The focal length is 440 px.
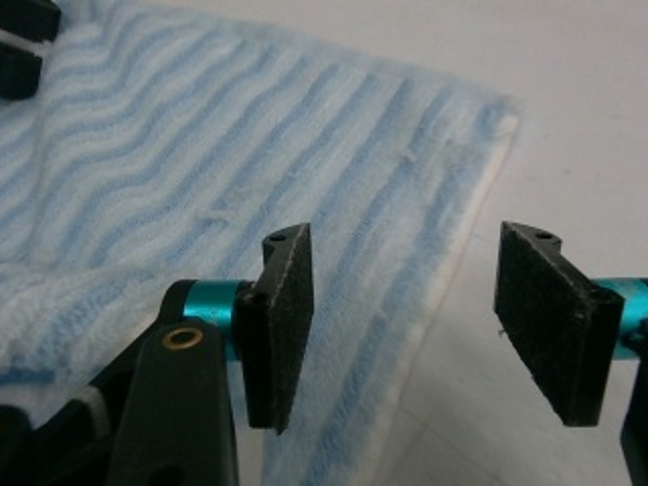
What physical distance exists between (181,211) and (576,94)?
162 millimetres

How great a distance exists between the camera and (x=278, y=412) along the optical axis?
7.5 cm

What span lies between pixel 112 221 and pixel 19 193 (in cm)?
4.6

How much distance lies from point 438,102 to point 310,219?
76 millimetres

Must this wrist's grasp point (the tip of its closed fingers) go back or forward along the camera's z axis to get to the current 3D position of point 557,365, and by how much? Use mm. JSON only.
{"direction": "back", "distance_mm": 38}

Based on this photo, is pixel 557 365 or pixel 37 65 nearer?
pixel 557 365

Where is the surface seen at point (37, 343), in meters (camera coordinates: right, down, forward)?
(-0.065, 0.023, 0.106)

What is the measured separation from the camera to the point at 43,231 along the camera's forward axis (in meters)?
0.163

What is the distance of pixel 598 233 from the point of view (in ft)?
0.438

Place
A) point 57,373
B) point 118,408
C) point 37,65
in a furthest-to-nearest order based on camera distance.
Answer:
point 37,65
point 57,373
point 118,408

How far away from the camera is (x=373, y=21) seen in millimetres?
217

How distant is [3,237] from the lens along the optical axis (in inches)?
6.42

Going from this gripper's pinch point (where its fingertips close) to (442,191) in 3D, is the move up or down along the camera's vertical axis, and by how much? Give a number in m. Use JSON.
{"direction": "up", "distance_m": 0.027}

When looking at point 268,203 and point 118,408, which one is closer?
point 118,408

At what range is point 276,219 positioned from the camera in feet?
0.501

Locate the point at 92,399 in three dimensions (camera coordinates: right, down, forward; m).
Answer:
(-0.033, 0.022, 0.065)

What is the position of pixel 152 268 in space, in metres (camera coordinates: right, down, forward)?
(-0.055, 0.008, 0.147)

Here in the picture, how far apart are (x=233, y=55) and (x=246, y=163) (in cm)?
7.5

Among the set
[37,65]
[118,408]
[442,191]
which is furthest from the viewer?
[37,65]

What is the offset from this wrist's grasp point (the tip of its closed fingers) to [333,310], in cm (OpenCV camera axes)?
(-1.5, 1.2, 1.9)

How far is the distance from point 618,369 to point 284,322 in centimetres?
7.7

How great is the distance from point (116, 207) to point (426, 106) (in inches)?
4.94

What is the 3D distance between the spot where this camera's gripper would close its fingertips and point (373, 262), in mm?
27

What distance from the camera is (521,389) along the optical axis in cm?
11.1

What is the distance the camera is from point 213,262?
14.6cm

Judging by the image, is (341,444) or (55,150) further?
(55,150)

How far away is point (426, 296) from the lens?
0.424ft
